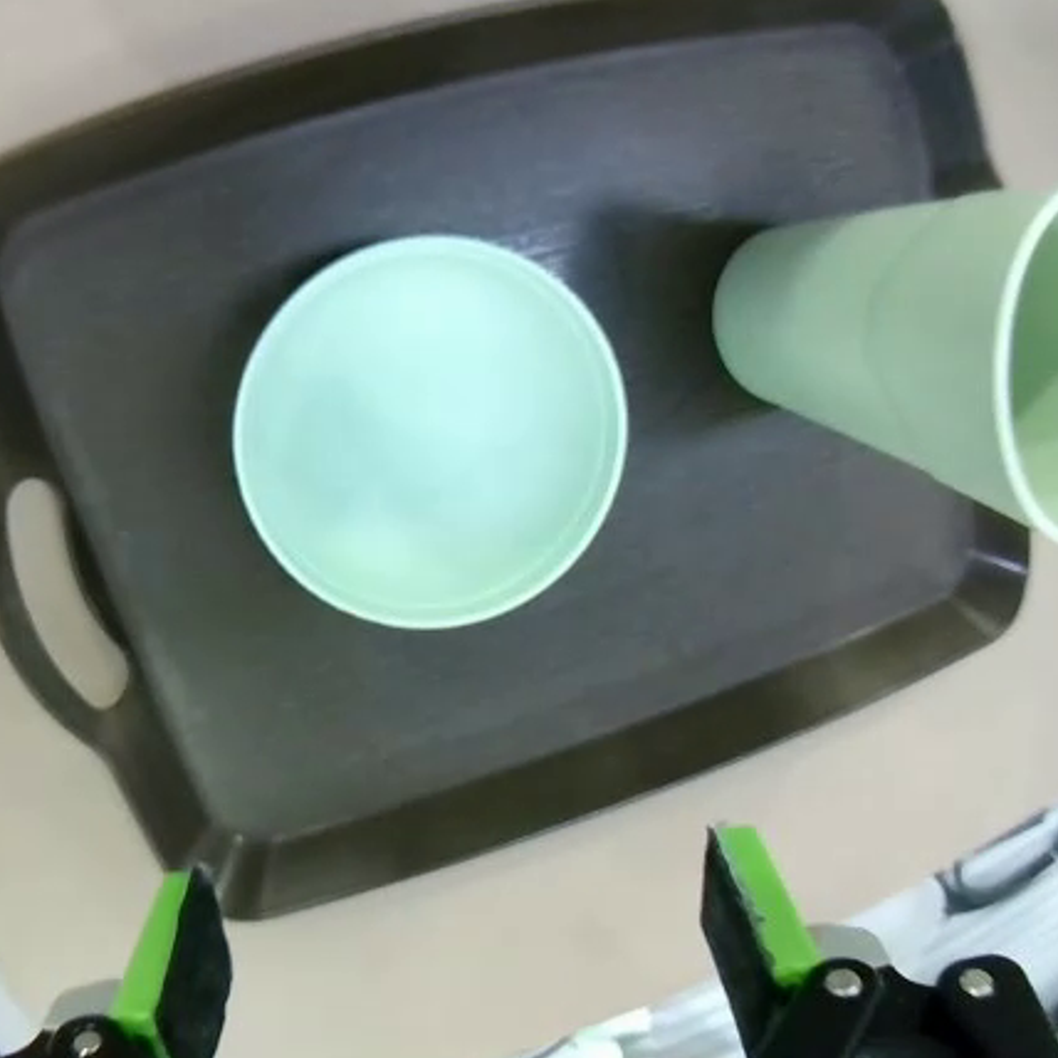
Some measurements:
[request] If the image were rotated 180 degrees, which side would the pale green tumbler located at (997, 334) be on, right or left?
A: left B: right
[reply] A: left
[request] Tapping the pale green tumbler on its right edge sends it which way, away from the centre or toward the centre of the image?
A: away from the centre B: toward the centre
[reply] B: toward the centre
